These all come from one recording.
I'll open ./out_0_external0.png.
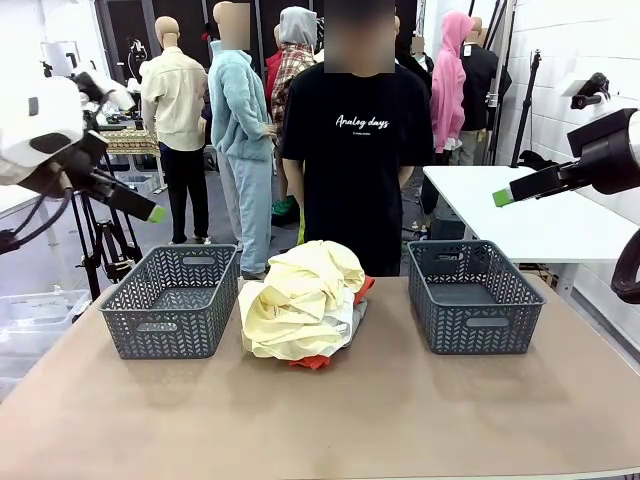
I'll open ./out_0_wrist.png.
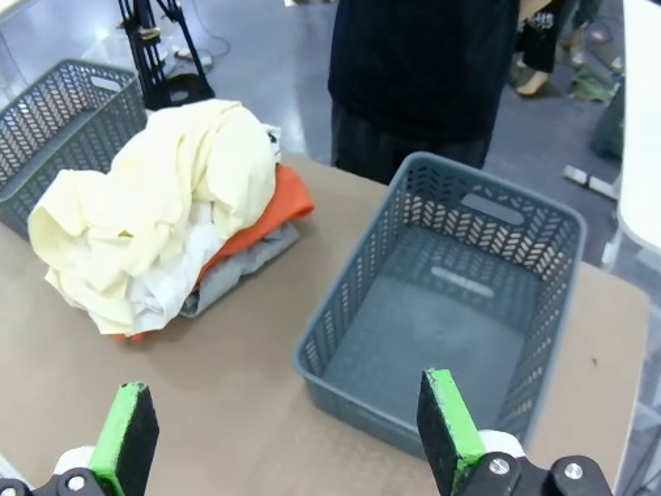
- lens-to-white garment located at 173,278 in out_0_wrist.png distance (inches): 19.6
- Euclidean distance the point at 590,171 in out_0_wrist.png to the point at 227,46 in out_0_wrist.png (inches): 79.1
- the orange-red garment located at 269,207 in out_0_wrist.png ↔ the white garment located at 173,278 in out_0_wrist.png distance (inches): 5.7
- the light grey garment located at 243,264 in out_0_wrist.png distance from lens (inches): 22.6
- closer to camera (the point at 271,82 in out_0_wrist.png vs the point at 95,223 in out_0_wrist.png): point at 95,223 in out_0_wrist.png
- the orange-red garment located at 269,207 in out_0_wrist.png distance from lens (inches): 22.3
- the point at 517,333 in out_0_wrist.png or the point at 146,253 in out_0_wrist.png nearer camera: point at 146,253 in out_0_wrist.png
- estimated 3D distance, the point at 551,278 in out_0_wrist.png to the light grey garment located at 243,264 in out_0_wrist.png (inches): 14.9
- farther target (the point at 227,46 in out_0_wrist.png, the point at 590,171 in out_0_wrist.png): point at 227,46 in out_0_wrist.png
